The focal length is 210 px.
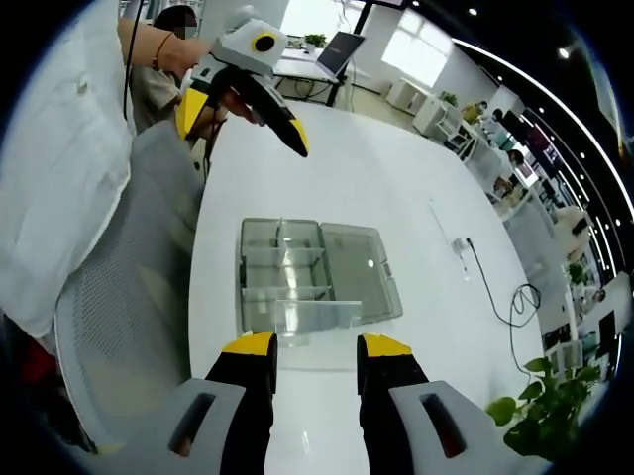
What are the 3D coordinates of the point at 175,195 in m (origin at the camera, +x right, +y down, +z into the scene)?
(-0.240, -0.079, 0.290)

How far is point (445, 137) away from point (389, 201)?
3808 mm

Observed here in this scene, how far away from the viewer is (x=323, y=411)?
21.8 centimetres

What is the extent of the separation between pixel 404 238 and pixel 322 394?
1.147ft

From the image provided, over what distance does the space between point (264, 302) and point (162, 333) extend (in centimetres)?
15.4

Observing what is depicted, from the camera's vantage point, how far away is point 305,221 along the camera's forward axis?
0.320 metres

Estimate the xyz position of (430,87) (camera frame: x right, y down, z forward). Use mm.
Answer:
(2855, -3924, 3657)

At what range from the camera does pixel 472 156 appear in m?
1.573

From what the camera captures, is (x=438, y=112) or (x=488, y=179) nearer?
(x=488, y=179)

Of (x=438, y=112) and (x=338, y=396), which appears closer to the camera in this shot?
(x=338, y=396)

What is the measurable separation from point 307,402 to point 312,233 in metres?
0.256

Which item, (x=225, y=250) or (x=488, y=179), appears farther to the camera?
(x=488, y=179)

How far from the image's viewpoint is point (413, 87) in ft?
10.756

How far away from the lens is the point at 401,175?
0.582m

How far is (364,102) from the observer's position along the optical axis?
3259mm

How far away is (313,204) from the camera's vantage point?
40.9 centimetres

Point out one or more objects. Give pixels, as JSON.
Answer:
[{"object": "grey mesh chair", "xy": [120, 287]}, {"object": "open clear plastic box", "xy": [317, 272]}, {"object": "short clear divider", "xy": [319, 317]}]

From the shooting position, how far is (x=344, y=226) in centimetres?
35.1
